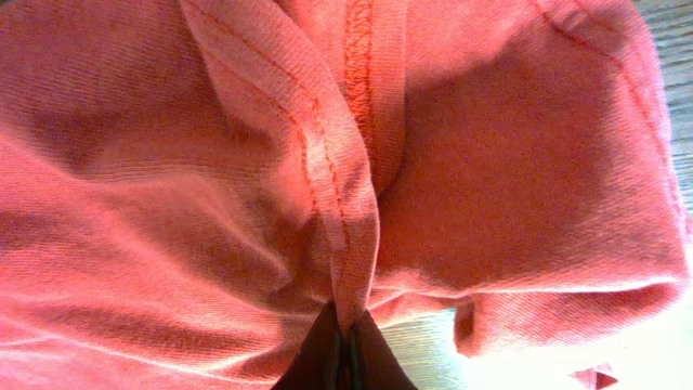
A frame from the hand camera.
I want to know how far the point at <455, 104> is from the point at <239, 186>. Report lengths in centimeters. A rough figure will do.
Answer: 6 centimetres
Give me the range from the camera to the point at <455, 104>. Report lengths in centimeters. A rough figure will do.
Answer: 9 centimetres
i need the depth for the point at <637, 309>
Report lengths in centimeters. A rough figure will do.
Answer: 10 centimetres
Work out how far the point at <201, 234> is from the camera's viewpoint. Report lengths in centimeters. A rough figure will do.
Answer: 11 centimetres
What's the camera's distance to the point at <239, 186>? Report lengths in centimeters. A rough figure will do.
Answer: 9 centimetres
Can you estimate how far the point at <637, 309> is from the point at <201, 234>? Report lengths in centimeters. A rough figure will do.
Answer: 13 centimetres
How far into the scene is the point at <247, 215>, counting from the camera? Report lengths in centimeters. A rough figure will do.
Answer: 10 centimetres
